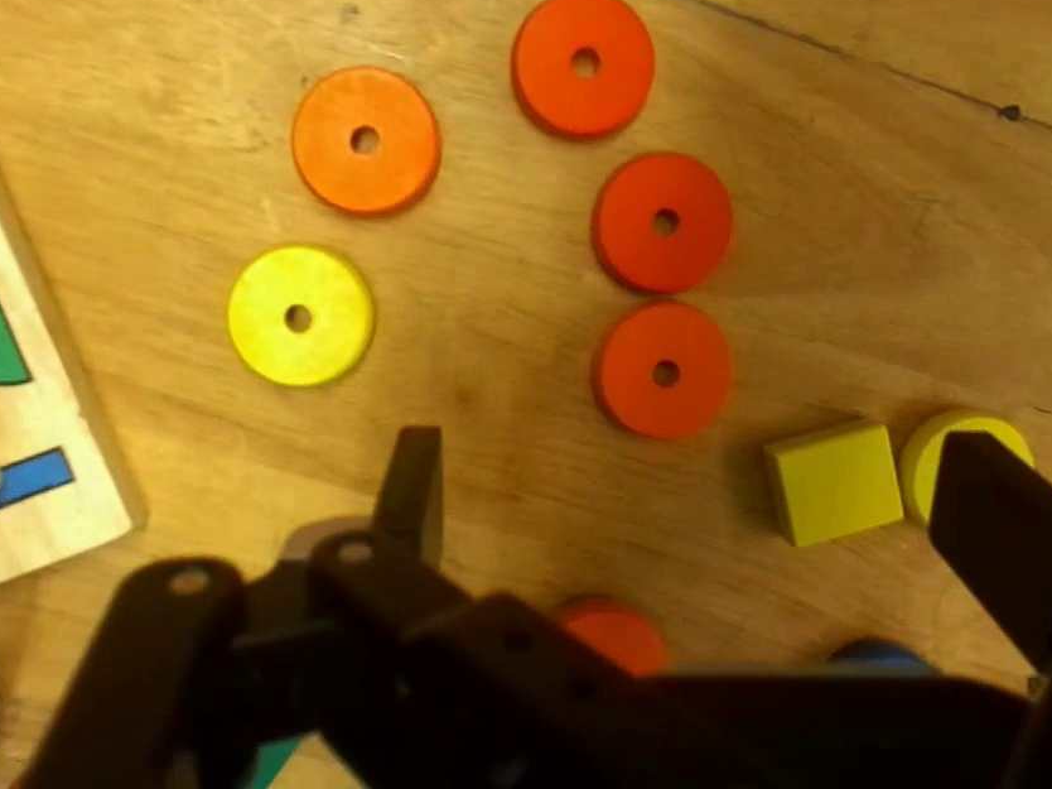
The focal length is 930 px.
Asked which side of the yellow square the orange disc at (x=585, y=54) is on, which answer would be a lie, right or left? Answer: Right.
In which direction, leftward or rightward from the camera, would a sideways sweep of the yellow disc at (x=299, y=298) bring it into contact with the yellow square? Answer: Rightward.
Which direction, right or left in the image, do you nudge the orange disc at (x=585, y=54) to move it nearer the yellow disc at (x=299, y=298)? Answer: Left.
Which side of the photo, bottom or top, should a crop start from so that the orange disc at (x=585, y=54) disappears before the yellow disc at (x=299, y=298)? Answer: Top.
